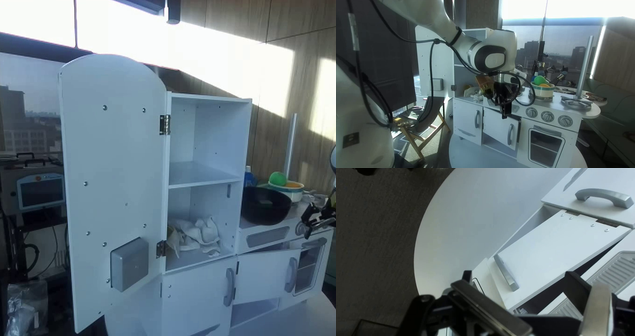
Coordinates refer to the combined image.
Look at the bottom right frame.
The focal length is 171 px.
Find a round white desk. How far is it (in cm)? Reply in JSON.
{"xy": [448, 238], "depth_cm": 55.9}
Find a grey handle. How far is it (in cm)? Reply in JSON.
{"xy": [507, 274], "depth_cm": 32.2}
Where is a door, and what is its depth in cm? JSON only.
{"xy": [546, 254], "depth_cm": 34.0}
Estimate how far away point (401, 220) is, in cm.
119.7
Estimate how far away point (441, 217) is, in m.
0.530
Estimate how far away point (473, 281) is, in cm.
53.2
